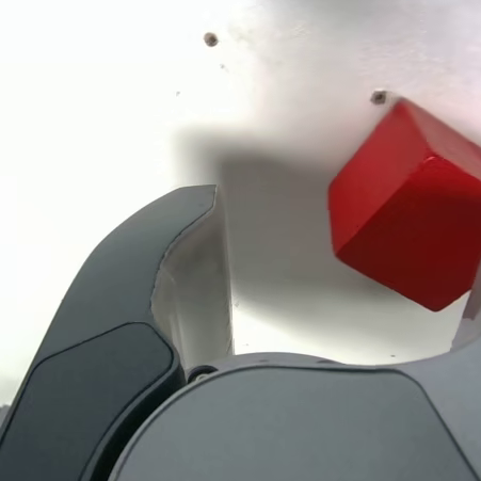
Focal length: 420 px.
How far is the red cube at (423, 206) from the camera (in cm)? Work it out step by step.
Real span: about 3.8 cm
Edge pixels: (368, 275), (456, 166)
Apparent span = sqrt((456 - 368)^2 + (275 - 166)^2) = 140 px
Depth = focal length * real span / apparent span = 420 * 3.8 / 140 = 11.4 cm
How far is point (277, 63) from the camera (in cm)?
13.1
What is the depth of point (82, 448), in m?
0.060
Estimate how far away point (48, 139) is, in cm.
17.0
